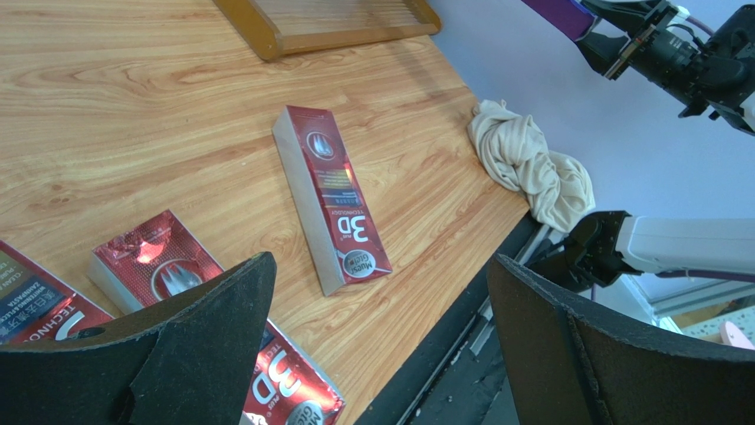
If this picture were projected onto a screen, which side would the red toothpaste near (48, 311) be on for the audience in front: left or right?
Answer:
left
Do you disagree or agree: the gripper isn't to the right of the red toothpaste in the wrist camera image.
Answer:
disagree
